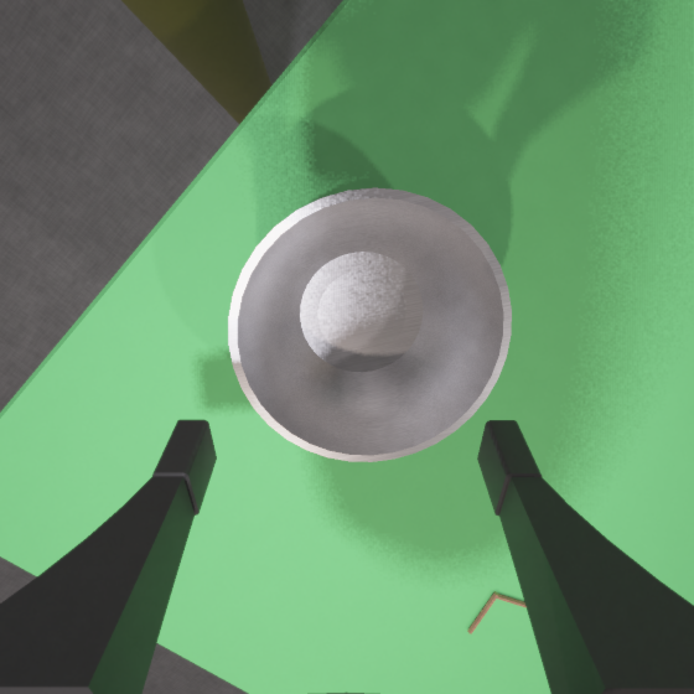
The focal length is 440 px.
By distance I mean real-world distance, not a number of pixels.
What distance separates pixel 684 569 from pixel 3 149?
1.218 meters

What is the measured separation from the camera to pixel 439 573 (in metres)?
0.246

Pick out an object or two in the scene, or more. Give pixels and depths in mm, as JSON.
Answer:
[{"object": "hex key", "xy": [490, 604], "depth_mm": 253}, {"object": "bowl", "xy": [369, 325], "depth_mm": 193}]

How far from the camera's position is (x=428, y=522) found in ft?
0.768

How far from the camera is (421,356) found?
19.4 cm

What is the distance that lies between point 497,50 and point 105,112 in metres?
0.970

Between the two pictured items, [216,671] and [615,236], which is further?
[216,671]

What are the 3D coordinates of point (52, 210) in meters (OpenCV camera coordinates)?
(-0.625, -0.291, 0.935)

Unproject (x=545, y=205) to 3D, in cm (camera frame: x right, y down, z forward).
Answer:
(8.4, -6.0, 18.6)

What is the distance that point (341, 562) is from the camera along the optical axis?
238 mm

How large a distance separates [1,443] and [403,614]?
0.225 meters

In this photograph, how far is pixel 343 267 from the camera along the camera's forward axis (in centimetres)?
18.4

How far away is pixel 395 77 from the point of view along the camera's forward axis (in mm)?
167

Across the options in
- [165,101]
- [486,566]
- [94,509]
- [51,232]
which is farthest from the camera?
[51,232]

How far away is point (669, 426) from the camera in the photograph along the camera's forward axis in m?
0.227

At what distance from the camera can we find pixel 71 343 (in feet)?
0.620

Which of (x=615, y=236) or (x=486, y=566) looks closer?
(x=615, y=236)

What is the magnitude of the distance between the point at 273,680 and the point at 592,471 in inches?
8.69
